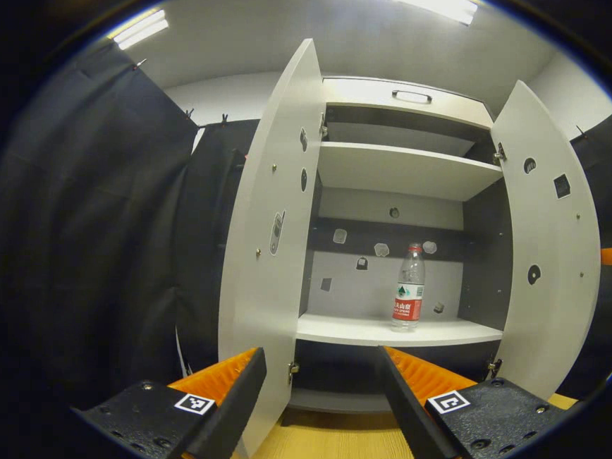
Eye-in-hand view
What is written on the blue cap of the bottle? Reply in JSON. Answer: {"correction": "The bottle's cap is red, not blue, and no writing can be made out on it."}
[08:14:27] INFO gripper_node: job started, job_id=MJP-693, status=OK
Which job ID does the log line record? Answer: MJP-693
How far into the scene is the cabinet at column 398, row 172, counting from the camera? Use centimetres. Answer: 54.3
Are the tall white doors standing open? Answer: Yes, they're open.
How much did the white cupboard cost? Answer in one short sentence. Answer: The photo can't tell us what it cost.
